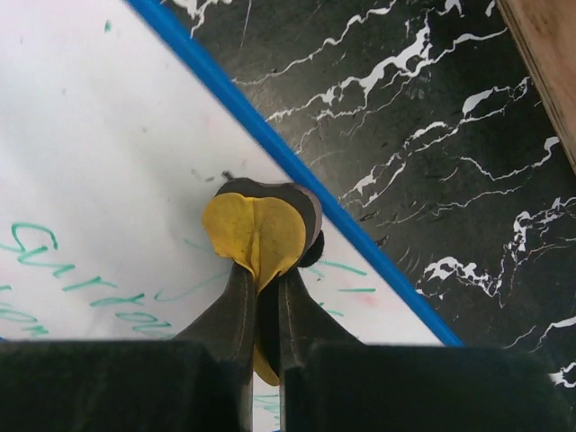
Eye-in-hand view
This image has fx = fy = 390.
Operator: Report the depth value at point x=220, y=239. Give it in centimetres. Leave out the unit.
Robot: 12
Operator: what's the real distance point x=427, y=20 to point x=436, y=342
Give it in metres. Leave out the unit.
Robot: 0.22
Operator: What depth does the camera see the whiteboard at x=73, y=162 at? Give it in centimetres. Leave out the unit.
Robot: 13
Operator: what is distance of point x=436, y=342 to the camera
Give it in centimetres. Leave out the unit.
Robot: 18
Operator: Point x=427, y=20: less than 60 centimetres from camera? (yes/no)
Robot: yes
